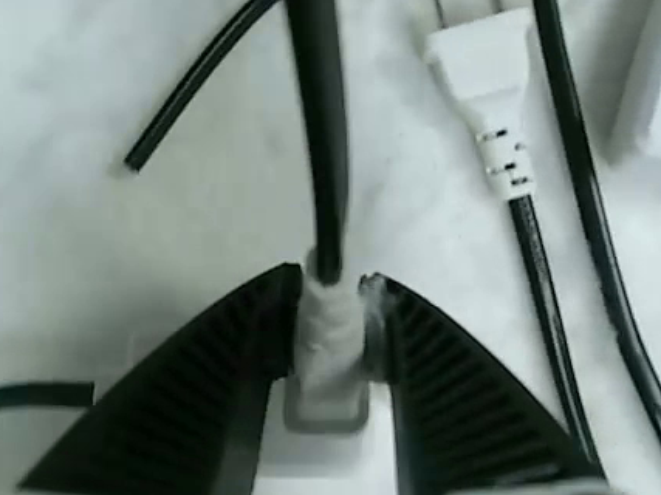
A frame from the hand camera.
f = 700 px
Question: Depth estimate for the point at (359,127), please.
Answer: 0.152m

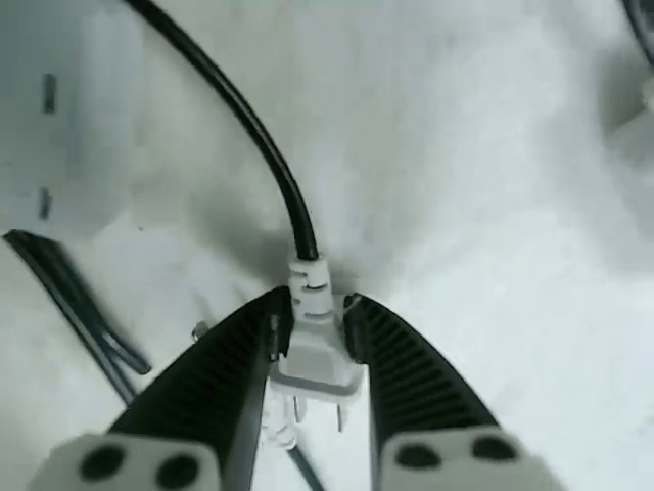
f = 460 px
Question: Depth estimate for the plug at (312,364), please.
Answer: 0.122m

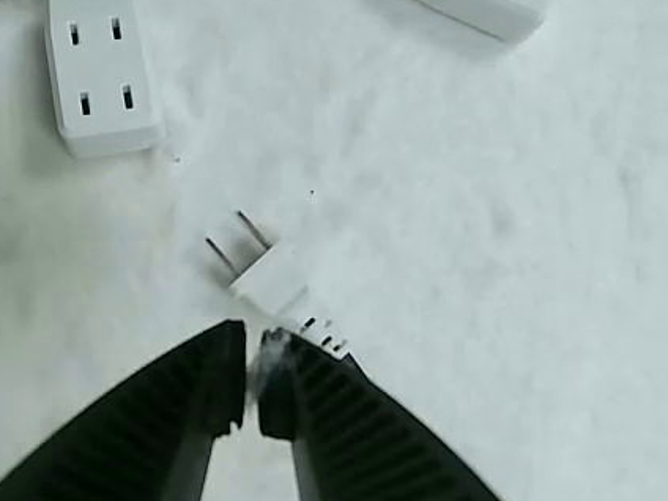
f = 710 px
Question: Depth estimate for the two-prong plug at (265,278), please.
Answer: 0.210m

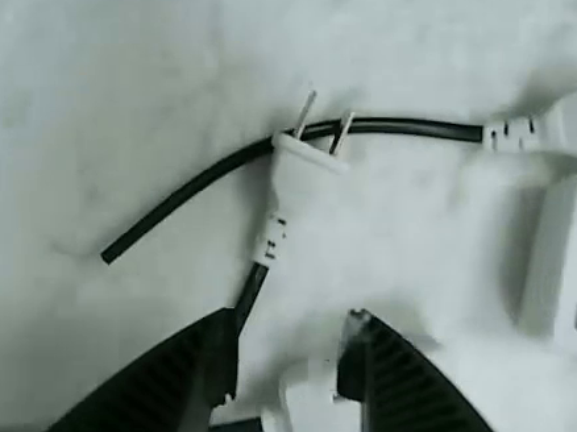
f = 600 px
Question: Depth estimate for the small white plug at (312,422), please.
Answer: 0.183m

